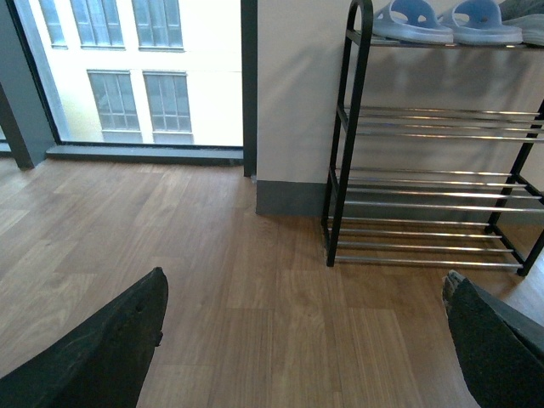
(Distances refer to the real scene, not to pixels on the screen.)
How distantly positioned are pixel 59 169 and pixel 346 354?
4.107 feet

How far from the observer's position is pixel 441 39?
59.4 centimetres

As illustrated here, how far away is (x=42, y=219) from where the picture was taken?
1.00 m

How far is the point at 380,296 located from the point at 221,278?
36.6 centimetres

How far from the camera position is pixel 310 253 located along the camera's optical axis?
0.88m

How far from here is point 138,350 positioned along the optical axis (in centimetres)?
8.2

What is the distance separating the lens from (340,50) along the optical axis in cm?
77.0

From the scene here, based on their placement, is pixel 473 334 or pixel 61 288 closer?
pixel 473 334

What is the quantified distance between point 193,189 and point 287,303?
600 millimetres

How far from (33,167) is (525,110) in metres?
1.63

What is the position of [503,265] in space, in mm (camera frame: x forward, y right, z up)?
(820, 566, -139)

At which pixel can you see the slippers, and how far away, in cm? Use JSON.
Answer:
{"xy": [412, 22], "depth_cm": 62.0}

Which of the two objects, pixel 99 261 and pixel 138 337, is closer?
pixel 138 337

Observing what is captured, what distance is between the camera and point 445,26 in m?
0.61

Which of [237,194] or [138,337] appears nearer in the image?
[138,337]

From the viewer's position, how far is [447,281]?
97 mm

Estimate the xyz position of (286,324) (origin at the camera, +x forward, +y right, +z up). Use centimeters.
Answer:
(69.4, 3.1, -23.6)

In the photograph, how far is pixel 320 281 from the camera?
2.606 ft
